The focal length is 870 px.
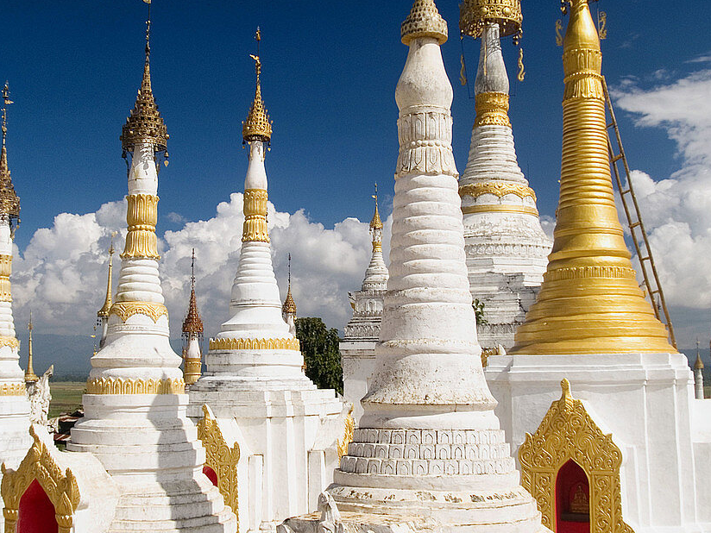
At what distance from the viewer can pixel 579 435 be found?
47.2ft

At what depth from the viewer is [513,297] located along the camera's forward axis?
2434 cm

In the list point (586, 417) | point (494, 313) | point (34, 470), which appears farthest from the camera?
point (494, 313)

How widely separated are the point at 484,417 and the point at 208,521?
180 inches

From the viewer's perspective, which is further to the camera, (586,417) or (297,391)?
(297,391)

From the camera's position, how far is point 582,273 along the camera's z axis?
15925 millimetres

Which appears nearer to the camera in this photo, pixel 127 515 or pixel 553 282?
pixel 127 515

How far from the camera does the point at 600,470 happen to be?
14.2 meters

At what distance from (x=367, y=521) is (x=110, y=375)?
5749 millimetres

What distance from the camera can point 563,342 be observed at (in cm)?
1527

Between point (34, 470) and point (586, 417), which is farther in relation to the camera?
point (586, 417)

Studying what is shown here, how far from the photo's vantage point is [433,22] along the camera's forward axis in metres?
11.6

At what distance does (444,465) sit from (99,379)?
5906mm

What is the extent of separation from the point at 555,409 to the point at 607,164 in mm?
5286

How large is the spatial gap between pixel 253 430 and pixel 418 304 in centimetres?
959

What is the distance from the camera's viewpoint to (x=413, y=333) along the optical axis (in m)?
10.6

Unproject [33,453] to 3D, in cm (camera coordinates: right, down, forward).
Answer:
(-438, 254, 1164)

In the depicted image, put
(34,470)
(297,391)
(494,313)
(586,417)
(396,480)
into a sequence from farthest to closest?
(494,313)
(297,391)
(586,417)
(34,470)
(396,480)

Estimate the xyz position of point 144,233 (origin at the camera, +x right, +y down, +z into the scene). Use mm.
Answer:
(-3530, -556, 14406)

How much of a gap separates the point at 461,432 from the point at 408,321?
1485 mm

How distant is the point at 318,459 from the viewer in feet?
65.1

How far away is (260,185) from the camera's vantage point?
2159cm

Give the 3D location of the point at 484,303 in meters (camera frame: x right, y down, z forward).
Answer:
(3.60, 1.02, 24.46)
